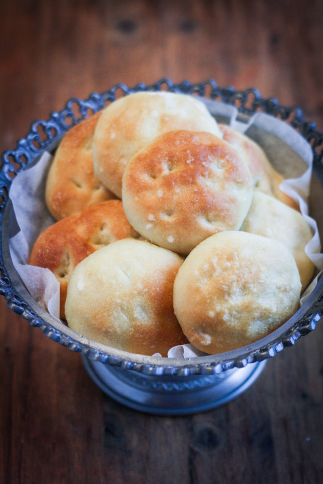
### For this photo, is the point at <80, 384> or the point at <12, 270> closer to the camera? Reply in plain English.
Checking the point at <80, 384> against the point at <12, 270>, the one with less depth is the point at <12, 270>.

### Tell me how far into the scene the point at <199, 212> sits, measured from the camera. [centimeters] Reply in plain English.
Measured from the camera, the point at <199, 212> is 48.1cm away.

### Camera distance of the footed stand at <172, 387>? [centimeters] Reply in plain English.
The camera sees the footed stand at <172, 387> at a depth of 53.8cm.

### The point at <270, 119> nearer to the lens than the stack of bread rolls at <170, 230>? Yes or no?
No

### Between the stack of bread rolls at <170, 230> and the footed stand at <172, 387>, how far is it? [centimeters] Reply in plain English.
Between the footed stand at <172, 387> and the stack of bread rolls at <170, 230>, the distance is 13.4cm.

